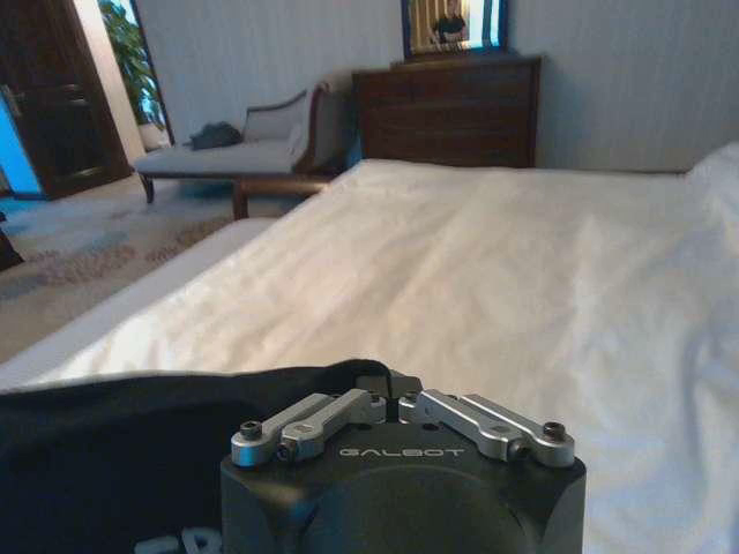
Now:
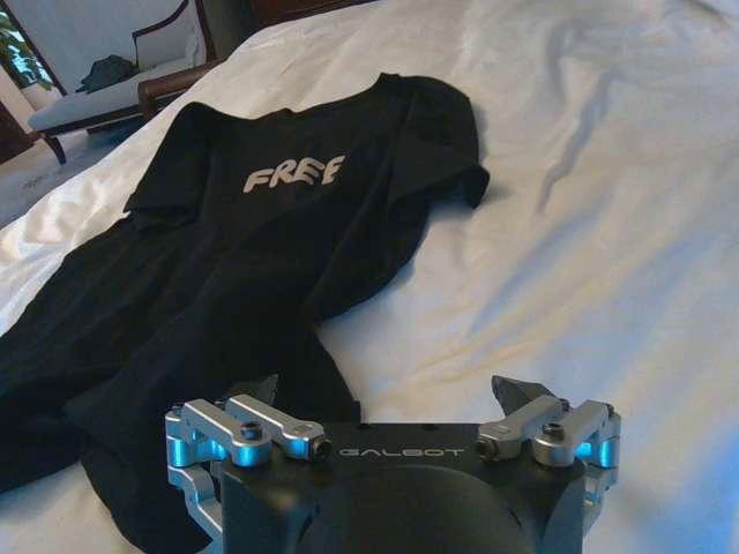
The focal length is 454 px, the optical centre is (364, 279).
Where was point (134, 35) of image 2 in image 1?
[248, 110]
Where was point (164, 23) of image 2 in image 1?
[277, 107]
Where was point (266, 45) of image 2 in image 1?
[368, 191]
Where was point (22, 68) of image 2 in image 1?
[146, 109]
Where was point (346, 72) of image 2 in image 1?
[446, 279]
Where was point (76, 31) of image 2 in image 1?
[201, 95]
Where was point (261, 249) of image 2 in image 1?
out of view
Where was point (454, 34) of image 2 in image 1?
[567, 272]
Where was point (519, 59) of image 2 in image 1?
[646, 368]
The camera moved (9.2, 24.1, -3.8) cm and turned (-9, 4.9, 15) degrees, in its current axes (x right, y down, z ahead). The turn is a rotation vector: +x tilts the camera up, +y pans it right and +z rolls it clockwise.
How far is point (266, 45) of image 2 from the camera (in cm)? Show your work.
In image 1: (368, 191)
Lens distortion: small
Corrected for the turn = (368, 191) rotated by (9, -4.9, -15) degrees = (295, 121)
Disparity in y = 121 - 45 = 76 px
Pixels from centre = 121 - 279 = -158 px
Depth = (focal length · move down - pixels from centre · move ahead) / disparity = (454 · 24.1 - (-158) · (-3.8)) / 76 = (10941.4 - 600.4) / 76 = 10341 / 76 = 136.1 cm
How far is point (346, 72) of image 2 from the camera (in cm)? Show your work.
In image 1: (446, 279)
Lens distortion: small
Corrected for the turn = (446, 279) rotated by (9, -4.9, -15) degrees = (396, 192)
Disparity in y = 192 - 72 = 120 px
Pixels from centre = 192 - 279 = -87 px
Depth = (focal length · move down - pixels from centre · move ahead) / disparity = (454 · 24.1 - (-87) · (-3.8)) / 120 = (10941.4 - 330.6) / 120 = 10610.8 / 120 = 88.4 cm
